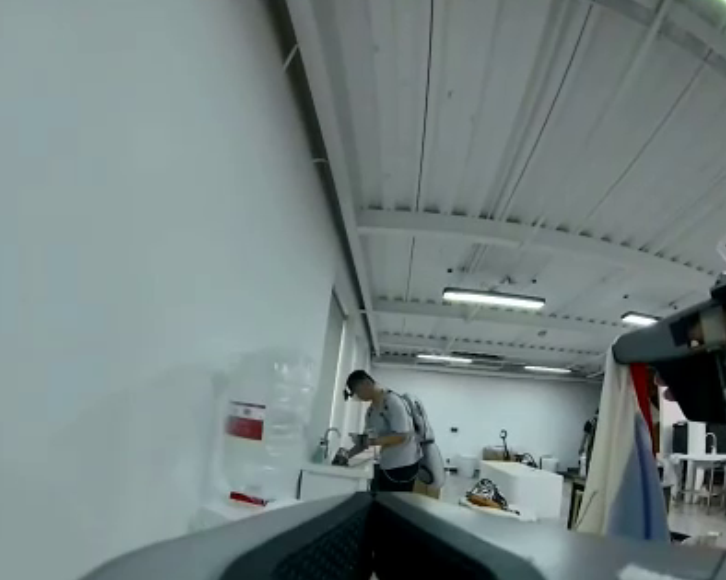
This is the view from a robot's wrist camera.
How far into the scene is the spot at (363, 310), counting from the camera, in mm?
4088 mm
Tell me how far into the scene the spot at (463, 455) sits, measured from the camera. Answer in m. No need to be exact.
4.20 m
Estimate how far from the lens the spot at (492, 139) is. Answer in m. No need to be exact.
1.70 m
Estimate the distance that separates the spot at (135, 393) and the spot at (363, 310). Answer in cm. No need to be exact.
359 cm
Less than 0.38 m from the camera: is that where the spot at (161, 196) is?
no
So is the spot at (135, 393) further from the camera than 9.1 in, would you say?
yes
